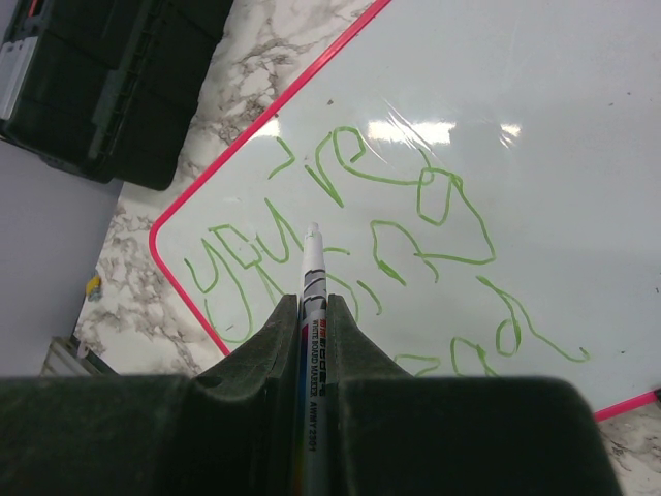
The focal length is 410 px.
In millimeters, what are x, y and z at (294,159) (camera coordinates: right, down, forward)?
(-25, -59, 265)

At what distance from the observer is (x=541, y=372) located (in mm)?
248

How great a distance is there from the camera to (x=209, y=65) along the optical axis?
0.62 metres

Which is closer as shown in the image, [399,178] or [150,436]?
[150,436]

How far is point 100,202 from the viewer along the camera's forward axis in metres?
0.73

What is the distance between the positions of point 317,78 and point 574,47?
13.9 centimetres

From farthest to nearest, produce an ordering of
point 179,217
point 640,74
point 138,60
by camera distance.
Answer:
point 138,60 → point 179,217 → point 640,74

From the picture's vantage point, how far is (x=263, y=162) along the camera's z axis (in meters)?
0.27

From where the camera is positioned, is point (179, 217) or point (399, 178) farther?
point (179, 217)

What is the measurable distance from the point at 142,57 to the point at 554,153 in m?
0.52

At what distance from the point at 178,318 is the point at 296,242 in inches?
13.03

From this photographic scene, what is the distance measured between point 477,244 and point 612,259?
72 millimetres

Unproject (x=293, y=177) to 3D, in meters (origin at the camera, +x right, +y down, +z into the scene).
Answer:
(-0.026, -0.048, 0.268)

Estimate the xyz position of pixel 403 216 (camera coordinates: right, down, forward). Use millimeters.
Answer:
(43, -21, 252)

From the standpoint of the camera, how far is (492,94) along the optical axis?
22.0 cm

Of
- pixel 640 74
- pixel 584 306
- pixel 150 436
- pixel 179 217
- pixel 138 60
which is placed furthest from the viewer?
pixel 138 60

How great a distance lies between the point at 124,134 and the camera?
1.721ft

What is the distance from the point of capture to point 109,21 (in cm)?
49.2

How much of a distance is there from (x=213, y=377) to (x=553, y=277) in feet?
0.72

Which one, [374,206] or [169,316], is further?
[169,316]

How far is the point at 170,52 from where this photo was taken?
0.55m

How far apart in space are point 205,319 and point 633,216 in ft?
0.96

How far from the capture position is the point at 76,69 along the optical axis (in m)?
0.48
